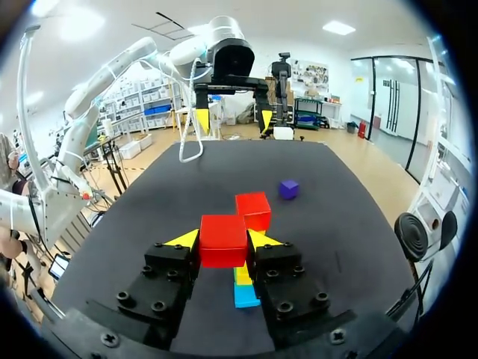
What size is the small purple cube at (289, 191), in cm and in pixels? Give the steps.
Physical span ≈ 4.4 cm
Edge pixels: (289, 179), (289, 200)
Span in pixels = 200 − 179 = 21 px
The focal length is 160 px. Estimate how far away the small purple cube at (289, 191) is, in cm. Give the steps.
Depth = focal length × physical span / span in pixels = 160 × 4.4 / 21 = 33.5 cm
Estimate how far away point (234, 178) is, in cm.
40.7
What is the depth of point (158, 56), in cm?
44.7
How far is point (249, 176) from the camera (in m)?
0.413
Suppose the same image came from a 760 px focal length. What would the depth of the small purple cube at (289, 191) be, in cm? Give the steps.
Depth = focal length × physical span / span in pixels = 760 × 4.4 / 21 = 159.2 cm
